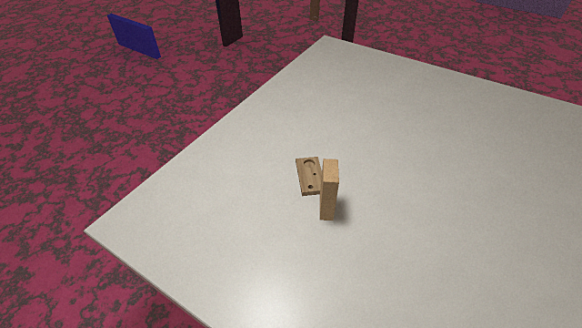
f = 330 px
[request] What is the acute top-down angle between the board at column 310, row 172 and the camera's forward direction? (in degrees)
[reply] 7°.
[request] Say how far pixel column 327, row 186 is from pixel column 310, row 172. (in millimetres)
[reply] 144 mm.
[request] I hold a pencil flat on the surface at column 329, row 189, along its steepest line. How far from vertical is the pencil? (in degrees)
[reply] 0°.
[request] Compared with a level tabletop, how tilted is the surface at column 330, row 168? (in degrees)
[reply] 0°.
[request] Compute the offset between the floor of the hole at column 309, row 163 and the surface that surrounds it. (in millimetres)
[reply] 8 mm.
